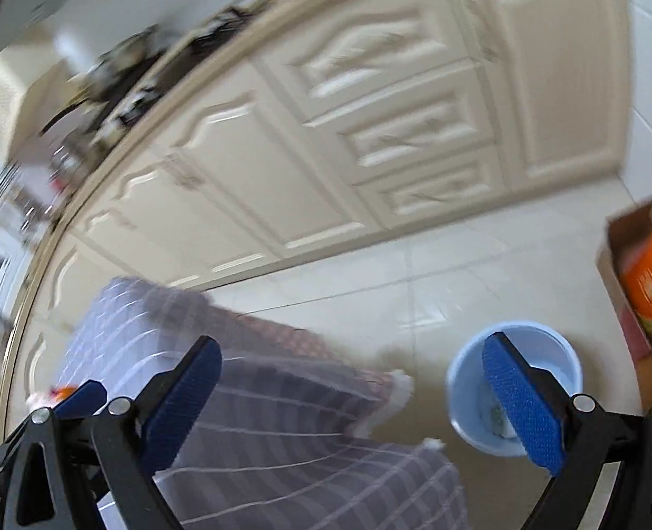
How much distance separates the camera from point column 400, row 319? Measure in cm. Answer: 93.7 centimeters.
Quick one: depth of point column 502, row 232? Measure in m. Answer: I'd say 0.872 meters.
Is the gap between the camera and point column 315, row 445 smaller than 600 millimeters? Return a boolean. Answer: true
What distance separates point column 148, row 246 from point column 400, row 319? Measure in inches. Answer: Looks like 40.3 inches.
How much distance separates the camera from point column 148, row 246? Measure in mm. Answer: It's roughly 1210 millimeters from the lens.
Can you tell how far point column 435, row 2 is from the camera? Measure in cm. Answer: It's roughly 41.5 centimeters from the lens.
